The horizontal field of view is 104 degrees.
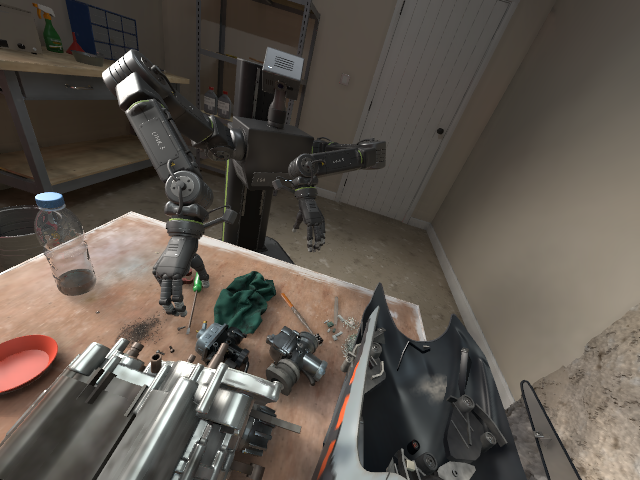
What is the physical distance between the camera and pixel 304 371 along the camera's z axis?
491 mm

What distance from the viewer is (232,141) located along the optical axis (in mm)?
834

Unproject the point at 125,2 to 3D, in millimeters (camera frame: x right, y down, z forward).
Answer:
(-1584, -1934, 2043)

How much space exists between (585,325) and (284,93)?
57.95 inches

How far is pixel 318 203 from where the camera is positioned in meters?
2.801

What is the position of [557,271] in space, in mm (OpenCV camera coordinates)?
(1137, 151, 1201)

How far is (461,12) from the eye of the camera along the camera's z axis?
2027mm

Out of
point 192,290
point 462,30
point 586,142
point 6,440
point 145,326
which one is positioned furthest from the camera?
point 462,30

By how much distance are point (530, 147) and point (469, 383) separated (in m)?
1.873

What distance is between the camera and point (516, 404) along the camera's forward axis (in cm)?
114.5

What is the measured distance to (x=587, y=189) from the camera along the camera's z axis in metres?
1.185

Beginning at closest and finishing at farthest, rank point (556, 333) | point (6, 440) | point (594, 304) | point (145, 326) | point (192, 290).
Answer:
1. point (6, 440)
2. point (145, 326)
3. point (192, 290)
4. point (594, 304)
5. point (556, 333)

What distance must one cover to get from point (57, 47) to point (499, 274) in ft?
10.145

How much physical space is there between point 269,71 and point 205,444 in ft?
2.912

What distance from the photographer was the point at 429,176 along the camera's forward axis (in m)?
2.661

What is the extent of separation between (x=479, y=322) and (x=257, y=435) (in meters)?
1.691

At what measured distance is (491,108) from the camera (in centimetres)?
229.5

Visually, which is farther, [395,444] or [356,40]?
[356,40]

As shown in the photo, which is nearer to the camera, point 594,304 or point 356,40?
point 594,304

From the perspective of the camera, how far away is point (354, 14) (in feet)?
7.046

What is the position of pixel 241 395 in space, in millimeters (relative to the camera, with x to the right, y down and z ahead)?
(-83, 164, 265)

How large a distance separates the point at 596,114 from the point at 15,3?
326.3 cm
